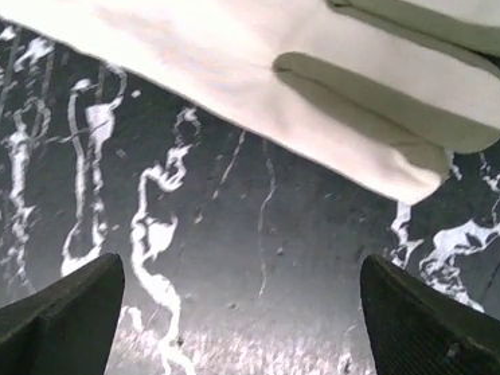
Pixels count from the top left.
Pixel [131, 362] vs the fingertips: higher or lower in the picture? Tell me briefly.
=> In the picture, pixel [131, 362] appears lower than the fingertips.
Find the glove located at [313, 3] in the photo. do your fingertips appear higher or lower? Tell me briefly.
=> The fingertips are lower in the photo.
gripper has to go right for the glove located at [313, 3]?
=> yes
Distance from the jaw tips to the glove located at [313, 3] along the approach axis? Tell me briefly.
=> Looks like 12.0 cm.
